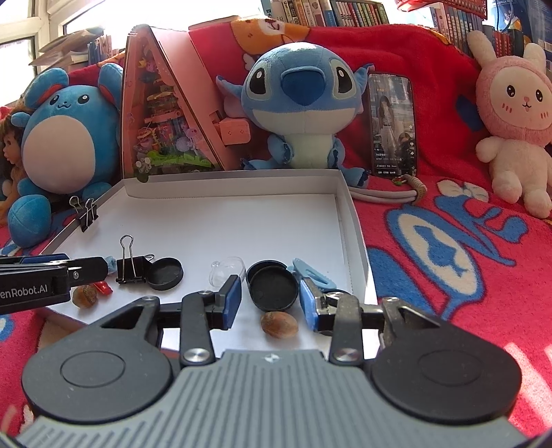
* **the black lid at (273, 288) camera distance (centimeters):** 18.1
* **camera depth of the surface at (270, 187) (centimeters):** 30.6
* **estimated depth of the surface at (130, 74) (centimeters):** 25.7
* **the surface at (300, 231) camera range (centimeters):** 24.9
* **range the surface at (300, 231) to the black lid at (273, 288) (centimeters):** 8.3
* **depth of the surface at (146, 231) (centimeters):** 26.5
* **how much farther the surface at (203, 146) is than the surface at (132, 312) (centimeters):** 23.2
